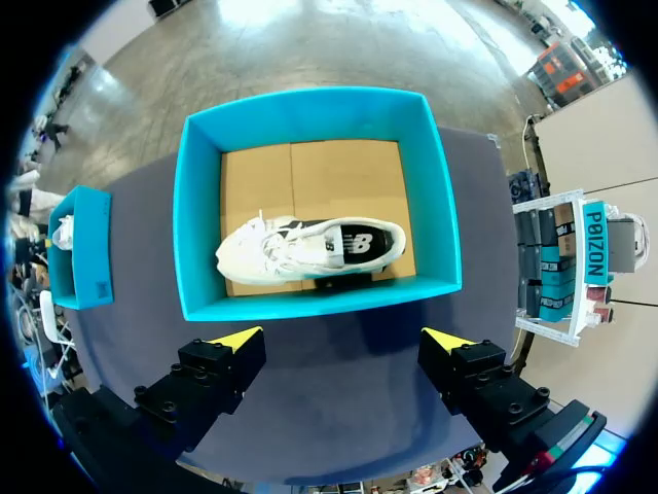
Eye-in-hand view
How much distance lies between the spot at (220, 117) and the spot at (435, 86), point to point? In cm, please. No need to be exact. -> 185 cm.
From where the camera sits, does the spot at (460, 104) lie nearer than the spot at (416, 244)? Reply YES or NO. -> NO.
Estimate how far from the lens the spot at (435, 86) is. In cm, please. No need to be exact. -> 130 cm.
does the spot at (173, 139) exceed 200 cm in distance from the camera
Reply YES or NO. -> NO.
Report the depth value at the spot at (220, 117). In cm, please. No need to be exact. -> 25 cm.
